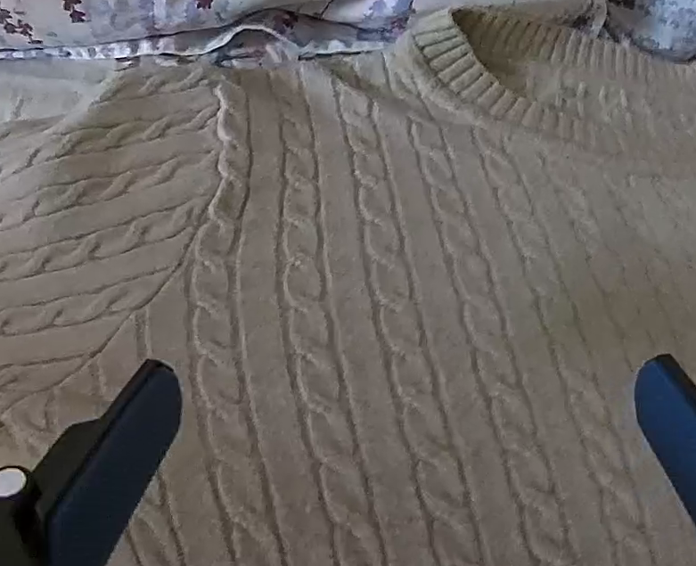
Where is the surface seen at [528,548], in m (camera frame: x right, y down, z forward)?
(0.050, 0.080, 0.142)

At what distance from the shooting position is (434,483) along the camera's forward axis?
0.15 meters

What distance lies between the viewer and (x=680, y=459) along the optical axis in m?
0.08

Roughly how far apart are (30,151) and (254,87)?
105mm

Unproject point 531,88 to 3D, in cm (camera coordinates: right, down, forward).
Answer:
(9.5, -10.0, 26.0)

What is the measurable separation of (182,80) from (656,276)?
0.22 meters

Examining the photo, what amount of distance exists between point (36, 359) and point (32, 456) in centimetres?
3.2

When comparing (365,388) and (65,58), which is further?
(65,58)

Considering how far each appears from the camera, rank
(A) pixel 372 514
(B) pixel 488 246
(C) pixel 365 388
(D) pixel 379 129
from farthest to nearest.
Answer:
(D) pixel 379 129
(B) pixel 488 246
(C) pixel 365 388
(A) pixel 372 514

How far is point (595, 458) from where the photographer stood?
15.9 cm

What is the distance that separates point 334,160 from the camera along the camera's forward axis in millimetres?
218

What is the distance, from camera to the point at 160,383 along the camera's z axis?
10.6 centimetres

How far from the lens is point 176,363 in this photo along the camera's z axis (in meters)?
0.17

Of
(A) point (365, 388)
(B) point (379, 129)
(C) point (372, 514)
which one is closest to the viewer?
(C) point (372, 514)

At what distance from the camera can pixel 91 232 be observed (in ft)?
0.61

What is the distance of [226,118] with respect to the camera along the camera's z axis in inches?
8.54

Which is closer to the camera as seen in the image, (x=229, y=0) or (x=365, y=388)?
(x=365, y=388)

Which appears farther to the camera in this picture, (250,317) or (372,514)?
(250,317)

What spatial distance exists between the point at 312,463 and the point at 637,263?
15.2cm

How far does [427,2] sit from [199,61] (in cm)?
11.1

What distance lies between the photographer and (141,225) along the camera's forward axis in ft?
0.62

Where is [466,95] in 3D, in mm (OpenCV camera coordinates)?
(56, -90, 248)

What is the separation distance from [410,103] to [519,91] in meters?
0.06
